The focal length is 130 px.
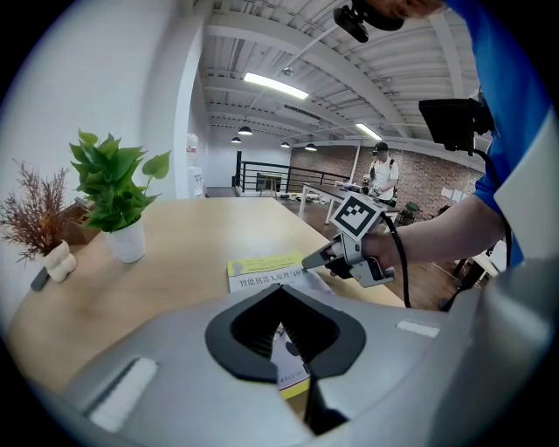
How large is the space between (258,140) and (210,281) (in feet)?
21.513

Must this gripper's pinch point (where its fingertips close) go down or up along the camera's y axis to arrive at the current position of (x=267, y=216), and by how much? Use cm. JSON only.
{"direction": "up", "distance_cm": 6.9}

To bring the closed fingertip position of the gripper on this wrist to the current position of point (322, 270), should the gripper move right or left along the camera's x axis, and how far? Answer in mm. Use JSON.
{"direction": "right", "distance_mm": 105}

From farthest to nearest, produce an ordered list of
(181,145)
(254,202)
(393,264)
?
(181,145), (254,202), (393,264)

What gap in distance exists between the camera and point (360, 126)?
2640 millimetres

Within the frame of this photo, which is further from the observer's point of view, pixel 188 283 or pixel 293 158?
pixel 293 158

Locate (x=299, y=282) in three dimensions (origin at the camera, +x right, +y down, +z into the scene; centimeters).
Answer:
(4.4, 12.9, 25.2)

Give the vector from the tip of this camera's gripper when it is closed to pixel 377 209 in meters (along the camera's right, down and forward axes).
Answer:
(0.147, -0.069, 0.065)

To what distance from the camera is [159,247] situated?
287mm

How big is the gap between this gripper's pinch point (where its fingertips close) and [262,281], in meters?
0.154

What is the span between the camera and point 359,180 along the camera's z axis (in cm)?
444.2

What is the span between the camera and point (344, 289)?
0.838 feet

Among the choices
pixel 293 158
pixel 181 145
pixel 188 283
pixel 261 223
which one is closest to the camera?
pixel 188 283

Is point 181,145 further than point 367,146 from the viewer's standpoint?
No

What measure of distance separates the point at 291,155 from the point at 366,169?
3.523 metres

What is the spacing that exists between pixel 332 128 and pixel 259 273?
17.097ft

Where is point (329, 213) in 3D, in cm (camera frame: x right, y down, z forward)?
(101.0, -11.6, 244.9)

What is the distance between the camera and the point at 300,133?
558.5cm

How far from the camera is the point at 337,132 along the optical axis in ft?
14.469

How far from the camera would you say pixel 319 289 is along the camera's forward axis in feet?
0.781

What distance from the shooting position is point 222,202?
0.672m

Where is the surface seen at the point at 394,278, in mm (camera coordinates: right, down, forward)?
(188, 97, 160)

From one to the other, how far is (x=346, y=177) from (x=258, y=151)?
405.9 centimetres

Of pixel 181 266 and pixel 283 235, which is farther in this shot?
pixel 283 235

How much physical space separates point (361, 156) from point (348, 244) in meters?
5.656

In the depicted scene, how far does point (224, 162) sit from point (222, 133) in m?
1.384

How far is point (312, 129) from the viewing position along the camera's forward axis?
4.584 meters
